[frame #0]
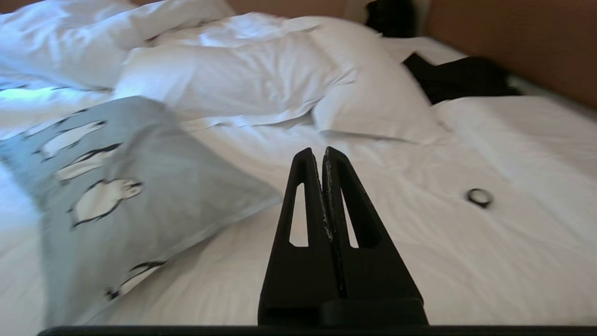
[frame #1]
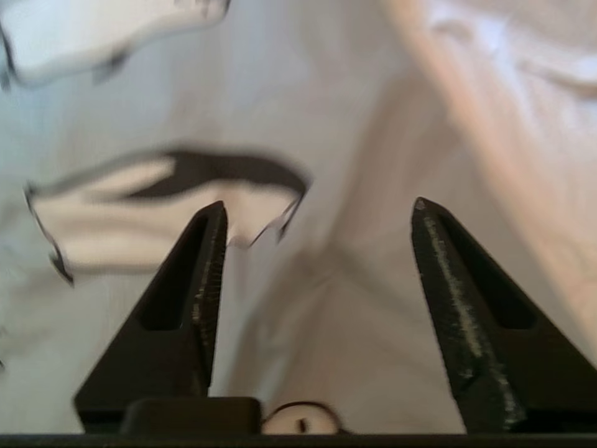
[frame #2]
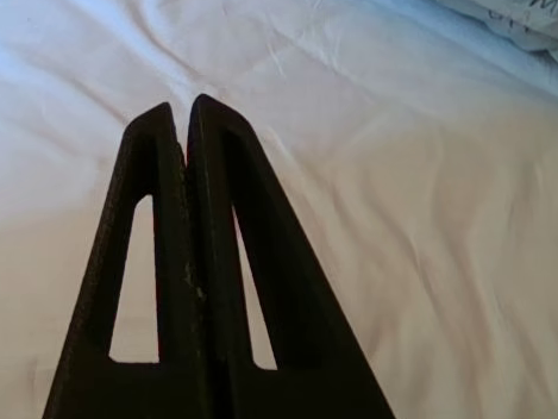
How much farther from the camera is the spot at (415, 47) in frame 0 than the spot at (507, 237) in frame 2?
110.8 centimetres
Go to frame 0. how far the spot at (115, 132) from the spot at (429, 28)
190.2 centimetres
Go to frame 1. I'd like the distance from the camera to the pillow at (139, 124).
18.6 centimetres
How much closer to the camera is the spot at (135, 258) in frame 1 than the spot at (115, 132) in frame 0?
40.9 centimetres
